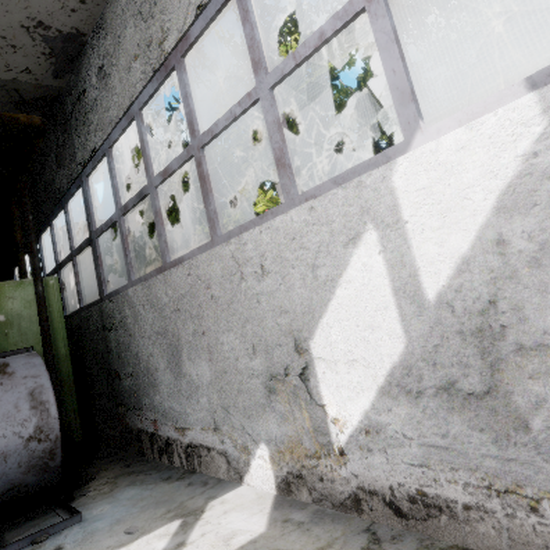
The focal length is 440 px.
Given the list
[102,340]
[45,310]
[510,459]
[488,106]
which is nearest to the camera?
[488,106]

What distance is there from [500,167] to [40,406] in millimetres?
4904

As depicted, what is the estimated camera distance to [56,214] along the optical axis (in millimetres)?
9762

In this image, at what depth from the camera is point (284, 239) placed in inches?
160

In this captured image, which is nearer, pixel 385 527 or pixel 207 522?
pixel 385 527

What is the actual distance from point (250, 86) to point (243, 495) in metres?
6.79

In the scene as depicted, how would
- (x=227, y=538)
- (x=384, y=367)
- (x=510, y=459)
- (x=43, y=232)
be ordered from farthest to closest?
(x=43, y=232) > (x=227, y=538) > (x=384, y=367) > (x=510, y=459)

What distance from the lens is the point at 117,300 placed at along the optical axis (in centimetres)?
735

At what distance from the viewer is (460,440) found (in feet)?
9.94

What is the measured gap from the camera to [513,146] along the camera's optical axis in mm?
2525

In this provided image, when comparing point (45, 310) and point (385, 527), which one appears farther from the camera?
point (45, 310)

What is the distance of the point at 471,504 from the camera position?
3038mm

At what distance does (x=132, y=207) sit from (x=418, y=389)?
505 cm

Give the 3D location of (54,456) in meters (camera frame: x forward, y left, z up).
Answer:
(4.90, 2.40, -1.95)

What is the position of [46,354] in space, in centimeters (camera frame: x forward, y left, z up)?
(589, 305, -104)

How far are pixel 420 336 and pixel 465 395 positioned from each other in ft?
1.47

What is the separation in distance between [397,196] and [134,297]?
4.87m

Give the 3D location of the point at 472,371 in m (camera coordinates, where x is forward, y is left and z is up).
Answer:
(2.90, -1.24, -0.59)

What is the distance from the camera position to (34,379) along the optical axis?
4.96 m

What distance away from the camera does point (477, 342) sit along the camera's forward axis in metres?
2.85

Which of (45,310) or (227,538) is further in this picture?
(45,310)

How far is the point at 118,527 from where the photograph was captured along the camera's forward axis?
4.66m

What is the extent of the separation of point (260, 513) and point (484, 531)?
6.62ft
